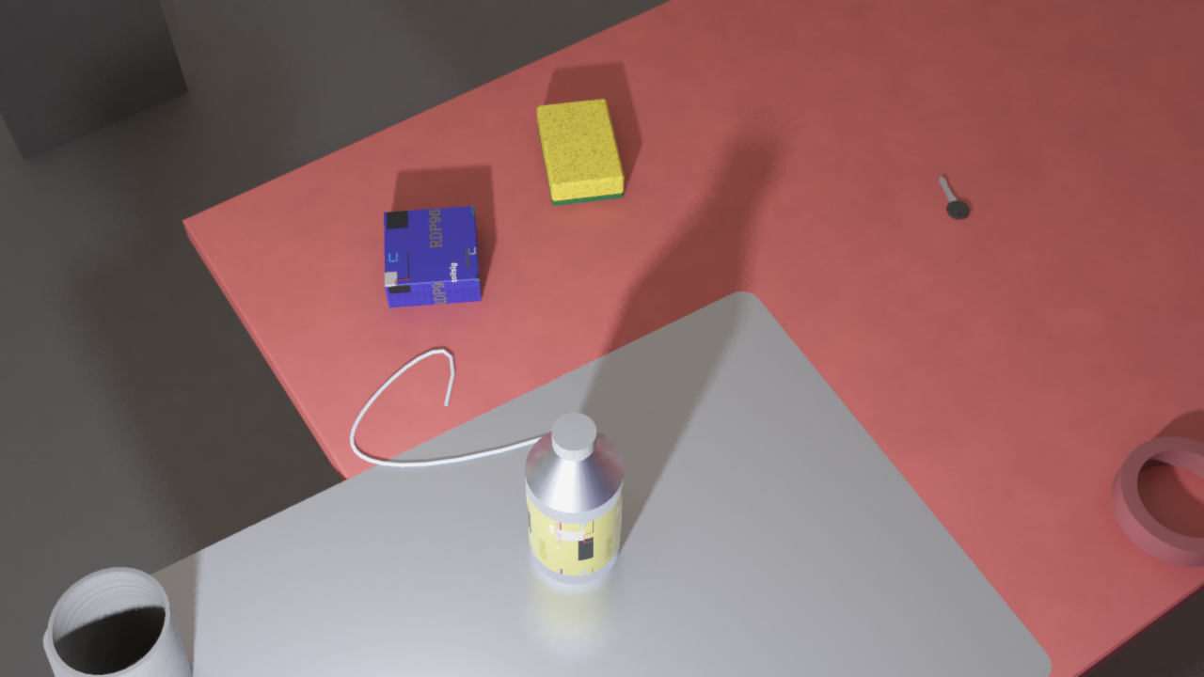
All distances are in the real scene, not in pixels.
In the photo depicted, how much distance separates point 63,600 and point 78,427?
1.330 metres

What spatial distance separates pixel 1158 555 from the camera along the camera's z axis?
3.451ft

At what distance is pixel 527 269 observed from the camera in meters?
1.207

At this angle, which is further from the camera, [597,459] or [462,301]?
[462,301]

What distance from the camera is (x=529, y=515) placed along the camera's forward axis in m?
0.997

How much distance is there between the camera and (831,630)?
3.343 ft

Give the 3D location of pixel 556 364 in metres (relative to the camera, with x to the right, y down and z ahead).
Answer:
(-0.038, 0.021, 1.151)

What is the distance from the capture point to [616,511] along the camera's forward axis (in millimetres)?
979

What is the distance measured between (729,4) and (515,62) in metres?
1.262

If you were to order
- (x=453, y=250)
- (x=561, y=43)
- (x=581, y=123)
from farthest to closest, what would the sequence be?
1. (x=561, y=43)
2. (x=581, y=123)
3. (x=453, y=250)

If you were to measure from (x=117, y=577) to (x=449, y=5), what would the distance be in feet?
6.438

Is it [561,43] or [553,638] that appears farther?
[561,43]

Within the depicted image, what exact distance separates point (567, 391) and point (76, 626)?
1.355 feet

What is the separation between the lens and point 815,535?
1.063 meters

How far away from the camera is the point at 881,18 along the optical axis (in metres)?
1.396

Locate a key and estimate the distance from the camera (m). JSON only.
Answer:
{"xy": [954, 204], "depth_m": 1.252}

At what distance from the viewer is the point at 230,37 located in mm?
2649

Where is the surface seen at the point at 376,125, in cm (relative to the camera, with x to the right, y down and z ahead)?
(-41.0, -38.7, 252.2)
